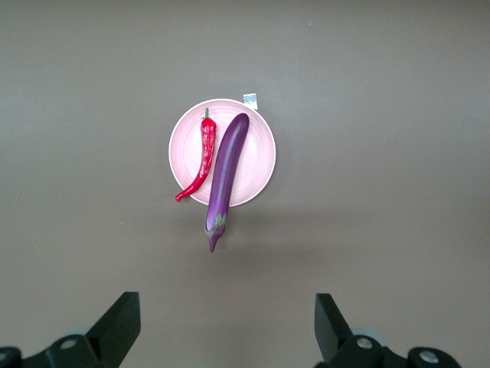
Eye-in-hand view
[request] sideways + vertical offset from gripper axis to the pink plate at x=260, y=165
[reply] right: 1.3 inches, then up: 2.7 inches
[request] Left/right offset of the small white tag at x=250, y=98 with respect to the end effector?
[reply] right: 0.6 inches
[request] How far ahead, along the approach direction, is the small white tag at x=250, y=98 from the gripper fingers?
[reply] approximately 15.9 inches
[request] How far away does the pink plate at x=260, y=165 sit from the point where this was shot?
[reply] approximately 21.7 inches
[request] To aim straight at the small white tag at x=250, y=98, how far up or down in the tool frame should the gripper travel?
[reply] up: 7.6 inches
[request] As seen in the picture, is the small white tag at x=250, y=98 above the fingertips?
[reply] yes
